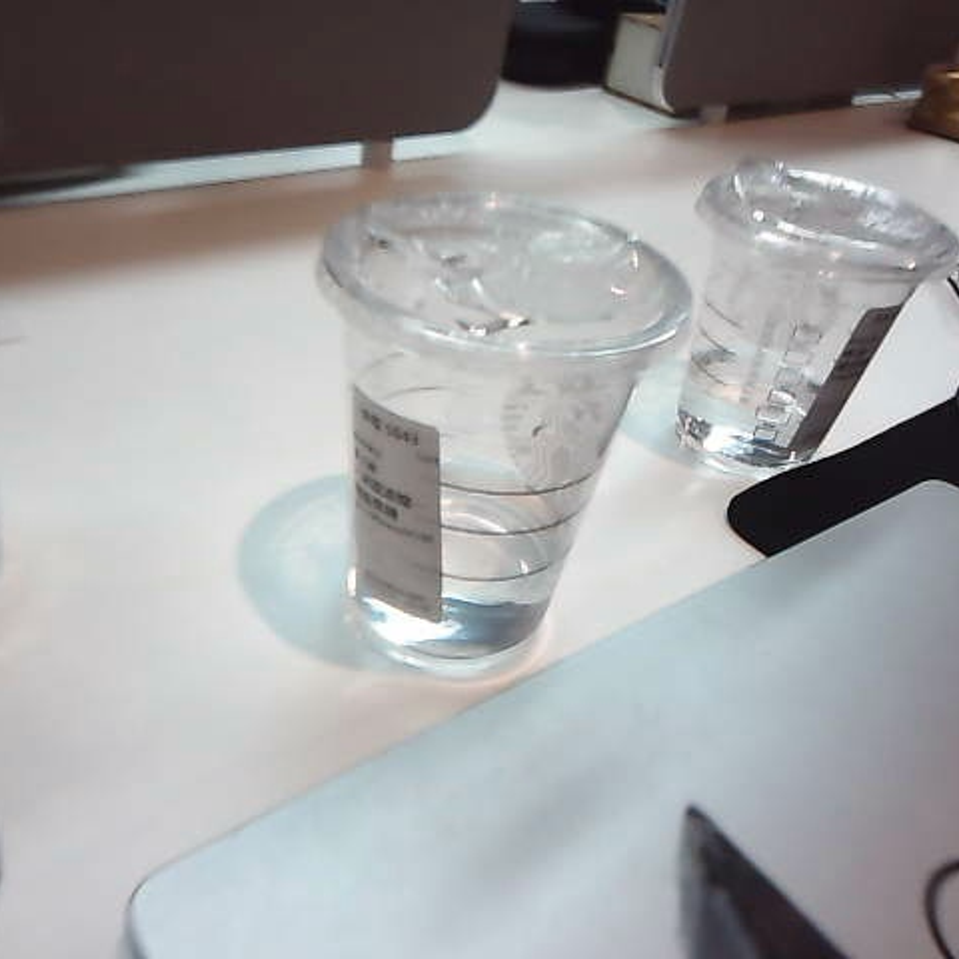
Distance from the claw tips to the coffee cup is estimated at 13.4cm.
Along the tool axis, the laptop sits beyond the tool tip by 10.9cm.
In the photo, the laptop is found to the right of the gripper.
